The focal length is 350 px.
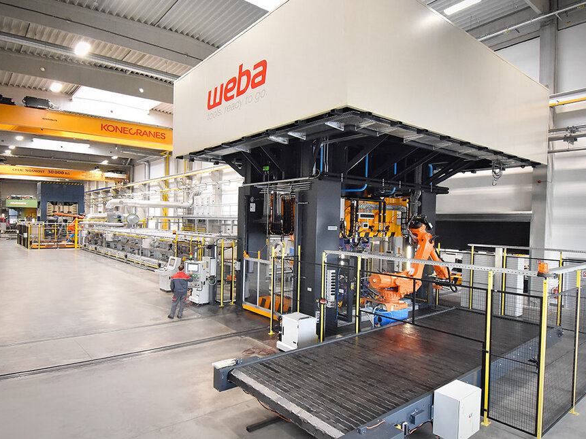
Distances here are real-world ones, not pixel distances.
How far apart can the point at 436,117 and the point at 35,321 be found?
8.32m

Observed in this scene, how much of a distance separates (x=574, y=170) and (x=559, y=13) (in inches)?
147

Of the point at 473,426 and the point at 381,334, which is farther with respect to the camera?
the point at 381,334

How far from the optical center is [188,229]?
1933 cm

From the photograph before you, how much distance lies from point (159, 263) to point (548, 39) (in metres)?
13.5

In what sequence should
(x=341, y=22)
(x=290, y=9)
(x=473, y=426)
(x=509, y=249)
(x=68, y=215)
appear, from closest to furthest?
1. (x=473, y=426)
2. (x=341, y=22)
3. (x=290, y=9)
4. (x=509, y=249)
5. (x=68, y=215)

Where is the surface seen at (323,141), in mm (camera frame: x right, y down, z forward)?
(517, -1318, 5896)

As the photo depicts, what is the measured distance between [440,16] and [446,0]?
10.7 feet

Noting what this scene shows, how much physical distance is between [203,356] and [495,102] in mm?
6480

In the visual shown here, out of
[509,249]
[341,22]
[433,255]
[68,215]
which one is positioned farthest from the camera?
[68,215]

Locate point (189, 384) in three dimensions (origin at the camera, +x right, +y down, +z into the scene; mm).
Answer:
(-1329, 2125, 4589)

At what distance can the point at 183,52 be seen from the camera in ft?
29.8

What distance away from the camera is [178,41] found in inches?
348

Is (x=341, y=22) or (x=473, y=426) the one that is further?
(x=341, y=22)

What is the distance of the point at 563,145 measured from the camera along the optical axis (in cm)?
836

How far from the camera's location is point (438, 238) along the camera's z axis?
11.0m

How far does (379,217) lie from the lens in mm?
8266

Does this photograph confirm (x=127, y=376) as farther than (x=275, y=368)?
Yes

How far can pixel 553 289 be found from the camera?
25.0ft

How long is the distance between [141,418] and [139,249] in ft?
44.4

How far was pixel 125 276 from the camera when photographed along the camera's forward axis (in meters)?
12.8

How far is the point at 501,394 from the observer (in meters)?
4.35

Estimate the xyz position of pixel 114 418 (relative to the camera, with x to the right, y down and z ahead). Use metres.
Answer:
(-1.89, 2.11, 3.80)
